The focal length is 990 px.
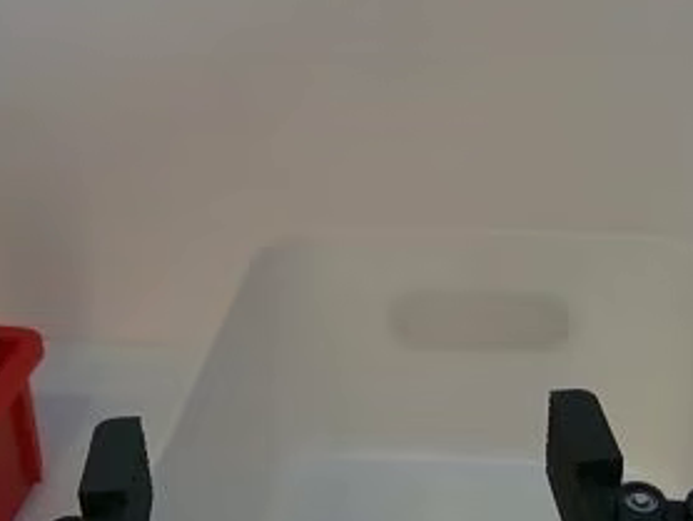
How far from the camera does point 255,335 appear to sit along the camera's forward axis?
1.375 feet

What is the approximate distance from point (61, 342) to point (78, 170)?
0.113 metres

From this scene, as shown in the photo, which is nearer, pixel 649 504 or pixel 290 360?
pixel 649 504

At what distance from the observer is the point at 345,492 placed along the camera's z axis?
457 mm

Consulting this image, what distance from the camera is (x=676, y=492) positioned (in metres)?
0.435

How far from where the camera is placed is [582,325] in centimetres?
43.9

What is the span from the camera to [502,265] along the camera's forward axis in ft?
1.421

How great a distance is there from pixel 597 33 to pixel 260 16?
163 mm

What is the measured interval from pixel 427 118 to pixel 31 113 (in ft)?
0.693

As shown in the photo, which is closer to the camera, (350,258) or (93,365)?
(350,258)

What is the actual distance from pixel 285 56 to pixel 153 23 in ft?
0.227

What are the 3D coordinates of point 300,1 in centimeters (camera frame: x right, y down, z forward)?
(-2.3, -12.7, 47.0)

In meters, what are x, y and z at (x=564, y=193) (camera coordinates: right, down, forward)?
(0.111, -0.035, 0.502)

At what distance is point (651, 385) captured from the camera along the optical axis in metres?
0.438

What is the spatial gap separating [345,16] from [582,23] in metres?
0.114

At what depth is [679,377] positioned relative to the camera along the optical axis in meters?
0.426

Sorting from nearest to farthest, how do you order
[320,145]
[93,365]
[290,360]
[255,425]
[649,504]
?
[649,504] → [255,425] → [290,360] → [320,145] → [93,365]

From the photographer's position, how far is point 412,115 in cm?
49.1

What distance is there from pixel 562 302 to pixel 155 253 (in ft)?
0.757

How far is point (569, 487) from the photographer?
6.19 inches

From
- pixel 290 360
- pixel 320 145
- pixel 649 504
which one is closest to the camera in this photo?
pixel 649 504

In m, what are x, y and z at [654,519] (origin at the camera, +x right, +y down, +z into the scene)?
(0.043, 0.036, 0.145)

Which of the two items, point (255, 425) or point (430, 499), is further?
point (430, 499)
